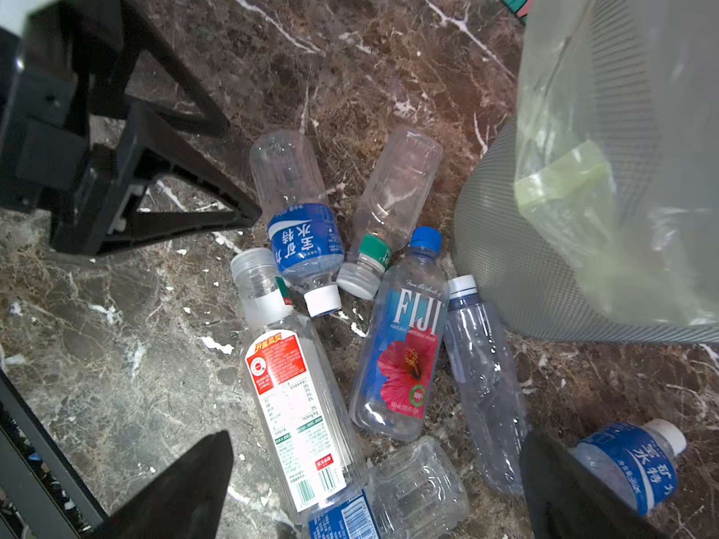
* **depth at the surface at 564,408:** 12.3 in
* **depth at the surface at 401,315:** 9.9 in
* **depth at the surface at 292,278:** 10.7 in
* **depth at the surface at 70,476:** 10.0 in
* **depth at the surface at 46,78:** 4.2 in
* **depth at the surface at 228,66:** 14.3 in
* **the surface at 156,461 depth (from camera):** 10.3 in
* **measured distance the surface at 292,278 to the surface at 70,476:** 9.2 in
